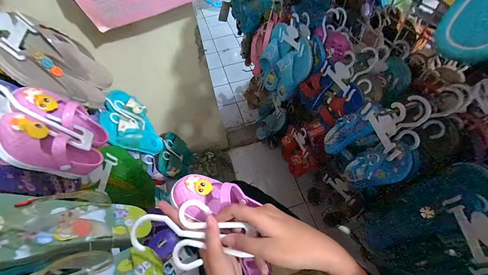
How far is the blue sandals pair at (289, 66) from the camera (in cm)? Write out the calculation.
Edges: (306, 36), (266, 89)
Real size ~ 19.5 cm
Apparent size = sqrt((306 - 266)**2 + (89 - 36)**2) = 66 px
Focal length ~ 220 px
Distance = focal length * real size / apparent size = 220 * 19.5 / 66 = 65.0 cm
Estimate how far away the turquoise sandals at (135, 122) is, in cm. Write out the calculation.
Edges: (116, 89), (149, 154)
Real size ~ 22.6 cm
Apparent size = sqrt((149 - 116)**2 + (154 - 89)**2) = 73 px
Distance = focal length * real size / apparent size = 220 * 22.6 / 73 = 68.1 cm
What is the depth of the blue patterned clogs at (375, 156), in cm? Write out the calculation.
Edges: (324, 142), (420, 142)
Real size ~ 19.7 cm
Apparent size = 420 - 324 = 96 px
Distance = focal length * real size / apparent size = 220 * 19.7 / 96 = 45.1 cm
